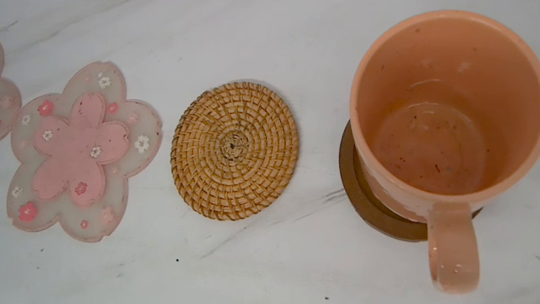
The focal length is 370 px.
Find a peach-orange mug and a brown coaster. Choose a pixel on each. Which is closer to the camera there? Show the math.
Peach-orange mug: pixel (452, 87), depth ≈ 23.2 cm
Brown coaster: pixel (234, 152), depth ≈ 29.4 cm
Depths: 23.2 < 29.4
Answer: peach-orange mug
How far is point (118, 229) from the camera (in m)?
0.304
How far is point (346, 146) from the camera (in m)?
0.272
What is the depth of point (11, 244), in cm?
32.0
